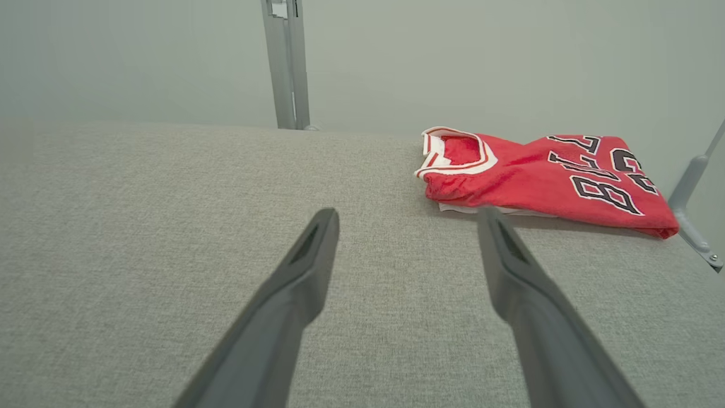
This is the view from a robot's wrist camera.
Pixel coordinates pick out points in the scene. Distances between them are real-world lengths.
Question: Give me the direct distance from point 99,249 to point 56,177. No need to be exact. Spell it out.
Answer: One hundred forty-six millimetres

Question: Seen from the camera, which is farther off, point 56,177 or point 595,368?
Answer: Point 56,177

Question: Say the depth of point 99,249. No need to be exact. Spell it out.
Answer: Two hundred seventy-five millimetres

Question: Determine whether point 511,265 is positioned farther from the camera than point 585,196. Answer yes or no.
Answer: No

Question: Any idea how far point 75,246 is from point 326,102? No need to be exact. Spell it out.
Answer: Five hundred thirty-seven millimetres

Question: Compute the depth of point 326,102 in camera coordinates. No need to be exact. Spell it out.
Answer: Seven hundred thirty-five millimetres

